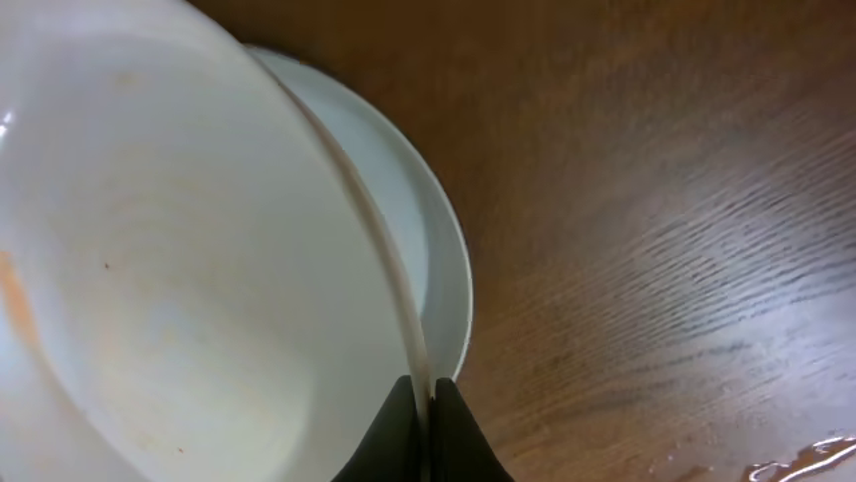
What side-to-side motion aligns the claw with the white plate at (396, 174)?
left by 0.5 in
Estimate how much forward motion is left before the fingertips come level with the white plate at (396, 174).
~3.9 in
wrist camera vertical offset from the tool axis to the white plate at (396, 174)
up by 0.9 in
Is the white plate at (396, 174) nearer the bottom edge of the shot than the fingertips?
no
